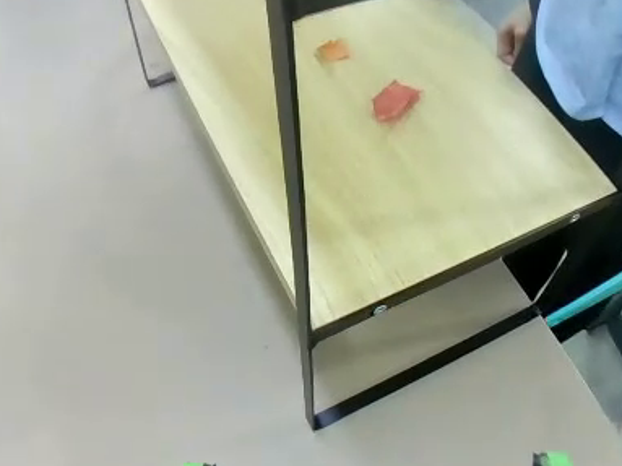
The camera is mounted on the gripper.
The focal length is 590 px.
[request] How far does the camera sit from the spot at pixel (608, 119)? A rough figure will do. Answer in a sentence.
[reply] In camera coordinates, the spot at pixel (608, 119) has a depth of 22 inches.
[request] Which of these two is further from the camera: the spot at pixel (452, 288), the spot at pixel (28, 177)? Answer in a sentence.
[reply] Comparing the spot at pixel (452, 288) with the spot at pixel (28, 177), the object at greater depth is the spot at pixel (28, 177).
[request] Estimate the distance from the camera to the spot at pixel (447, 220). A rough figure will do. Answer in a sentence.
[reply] The estimated depth of the spot at pixel (447, 220) from the camera is 12 inches.
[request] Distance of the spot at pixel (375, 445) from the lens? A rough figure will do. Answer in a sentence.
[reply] The z-distance from the camera to the spot at pixel (375, 445) is 15 inches.
